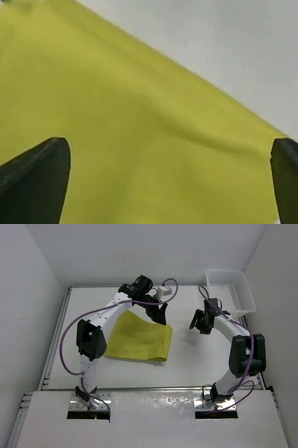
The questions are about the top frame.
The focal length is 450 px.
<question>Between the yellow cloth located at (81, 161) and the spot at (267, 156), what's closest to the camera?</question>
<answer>The yellow cloth located at (81, 161).</answer>
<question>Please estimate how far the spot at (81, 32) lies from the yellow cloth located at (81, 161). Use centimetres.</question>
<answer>About 9.3 centimetres.</answer>
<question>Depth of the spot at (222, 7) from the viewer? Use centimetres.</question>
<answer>About 36.0 centimetres.</answer>
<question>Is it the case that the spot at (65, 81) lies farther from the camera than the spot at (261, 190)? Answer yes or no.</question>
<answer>No.</answer>
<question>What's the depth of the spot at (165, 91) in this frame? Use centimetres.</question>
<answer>About 34.6 centimetres.</answer>
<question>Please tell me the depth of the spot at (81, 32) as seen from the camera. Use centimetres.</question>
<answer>About 31.9 centimetres.</answer>
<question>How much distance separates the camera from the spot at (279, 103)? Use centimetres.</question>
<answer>About 38.9 centimetres.</answer>
